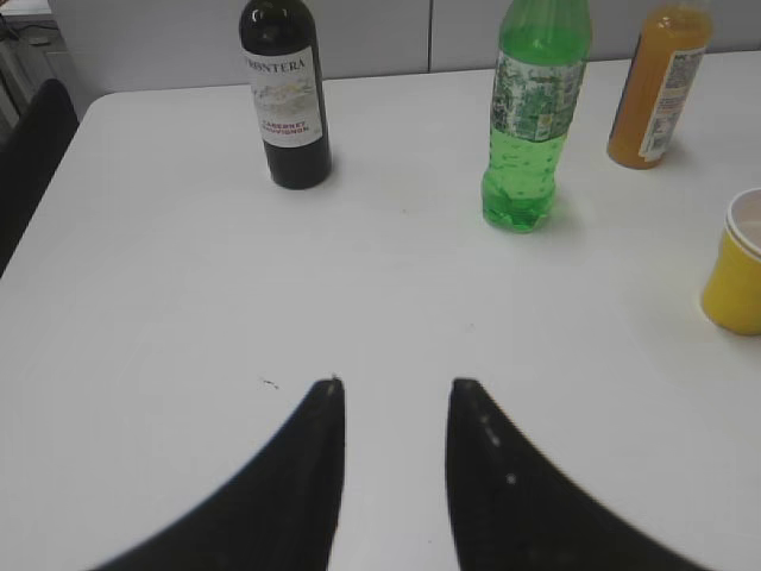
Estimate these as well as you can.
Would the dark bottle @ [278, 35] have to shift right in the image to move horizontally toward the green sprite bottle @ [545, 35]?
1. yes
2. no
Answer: 1. yes
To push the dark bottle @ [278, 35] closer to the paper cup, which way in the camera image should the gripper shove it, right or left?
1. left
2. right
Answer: 2. right
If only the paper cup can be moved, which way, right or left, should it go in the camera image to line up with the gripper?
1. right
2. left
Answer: 2. left
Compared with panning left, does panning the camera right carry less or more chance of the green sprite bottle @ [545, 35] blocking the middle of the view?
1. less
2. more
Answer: 2. more
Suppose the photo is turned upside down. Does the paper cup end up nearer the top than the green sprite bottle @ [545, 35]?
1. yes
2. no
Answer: 1. yes
